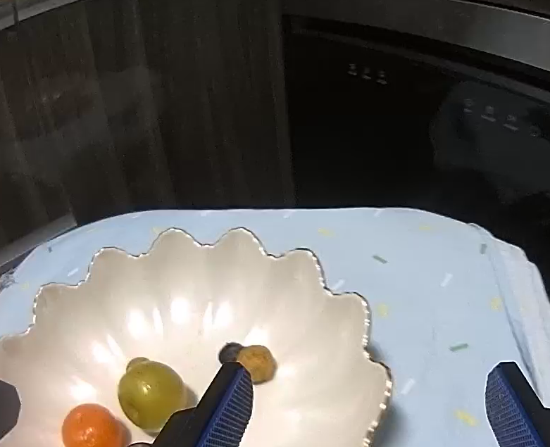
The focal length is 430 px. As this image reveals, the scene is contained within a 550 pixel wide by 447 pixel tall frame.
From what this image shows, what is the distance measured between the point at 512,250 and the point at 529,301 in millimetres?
61

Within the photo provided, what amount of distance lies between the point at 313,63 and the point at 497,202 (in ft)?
1.14

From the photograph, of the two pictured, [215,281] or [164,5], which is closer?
[215,281]

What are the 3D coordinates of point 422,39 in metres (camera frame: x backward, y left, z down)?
(-0.439, -0.156, -0.211)

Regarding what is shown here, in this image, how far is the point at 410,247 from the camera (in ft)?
1.29

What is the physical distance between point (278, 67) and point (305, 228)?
37.4 centimetres

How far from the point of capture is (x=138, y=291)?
0.35 meters

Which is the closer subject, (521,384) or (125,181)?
(521,384)

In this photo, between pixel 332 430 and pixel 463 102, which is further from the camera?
pixel 463 102

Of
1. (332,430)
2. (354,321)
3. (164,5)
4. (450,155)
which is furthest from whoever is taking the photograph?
(164,5)

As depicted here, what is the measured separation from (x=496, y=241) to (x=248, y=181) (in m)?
0.52

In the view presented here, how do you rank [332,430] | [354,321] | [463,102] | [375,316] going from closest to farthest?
[332,430] → [354,321] → [375,316] → [463,102]

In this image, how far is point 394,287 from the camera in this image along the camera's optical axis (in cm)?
35.9

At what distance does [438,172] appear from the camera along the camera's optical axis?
49.8cm

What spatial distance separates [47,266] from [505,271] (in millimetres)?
480

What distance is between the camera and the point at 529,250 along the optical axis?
1.369 feet

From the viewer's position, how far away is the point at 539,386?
9.59 inches

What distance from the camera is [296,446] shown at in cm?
25.0

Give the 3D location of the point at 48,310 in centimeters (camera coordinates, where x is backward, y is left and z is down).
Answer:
(-31.4, 18.8, 6.5)

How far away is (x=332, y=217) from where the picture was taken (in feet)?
1.49

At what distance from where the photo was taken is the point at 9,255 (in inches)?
23.52

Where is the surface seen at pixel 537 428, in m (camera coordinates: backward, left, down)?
(-0.072, -0.054, 0.044)
